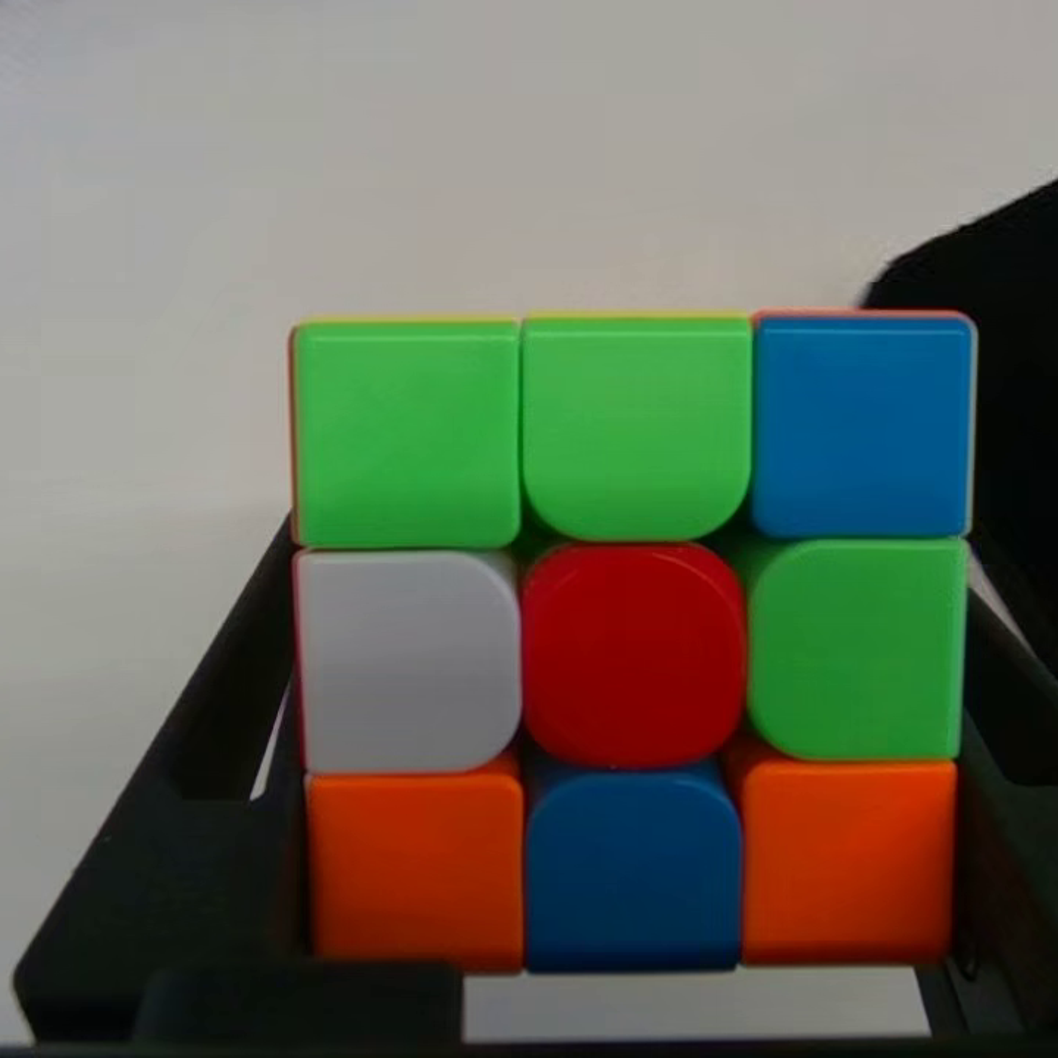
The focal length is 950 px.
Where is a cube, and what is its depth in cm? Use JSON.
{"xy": [403, 384], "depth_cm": 7.8}
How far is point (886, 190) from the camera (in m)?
0.19
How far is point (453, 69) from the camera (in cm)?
21.3
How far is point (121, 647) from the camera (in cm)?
20.0
